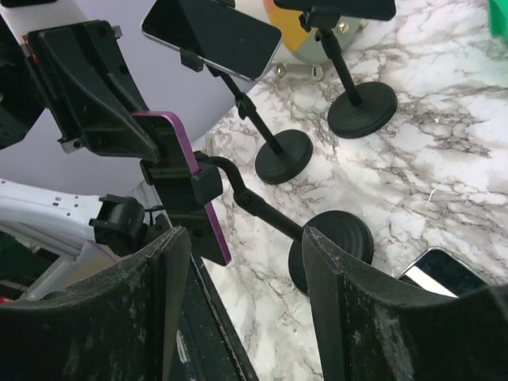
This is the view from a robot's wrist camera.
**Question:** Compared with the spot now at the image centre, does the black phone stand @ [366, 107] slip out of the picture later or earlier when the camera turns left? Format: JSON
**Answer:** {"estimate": "earlier"}

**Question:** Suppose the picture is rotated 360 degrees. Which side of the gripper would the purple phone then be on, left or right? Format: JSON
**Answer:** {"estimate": "left"}

